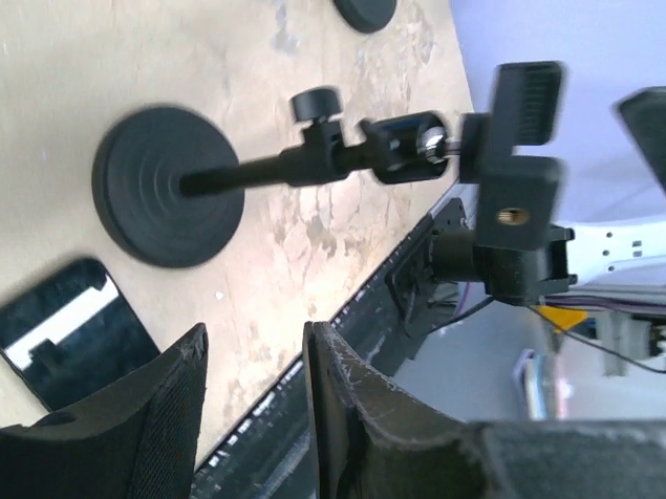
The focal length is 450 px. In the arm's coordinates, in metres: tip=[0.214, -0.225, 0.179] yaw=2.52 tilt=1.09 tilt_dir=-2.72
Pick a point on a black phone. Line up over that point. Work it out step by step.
Black phone: pixel (70, 338)
Going straight down, the gripper lands at: (80, 305)
Offset right in the image ≈ -0.005 m
Offset up in the image ≈ -0.019 m
Image right, in the arm's axes = (cos(yaw), sin(yaw)) = (cos(2.52), sin(2.52)) = (-0.813, 0.582)
Image up, in the arm's axes = (-sin(yaw), cos(yaw)) = (-0.582, -0.813)
Move = offset right * image right + offset up * image up = -0.005 * (-0.813, 0.582) + (-0.019) * (-0.582, -0.813) = (0.015, 0.013) m
Target = tip + move = (0.214, -0.225) + (0.015, 0.013) = (0.229, -0.212) m
Length of the move = sqrt(0.015^2 + 0.013^2) = 0.01985 m
Lined up before the move (within 0.02 m)? 0.01985 < 0.02, so yes
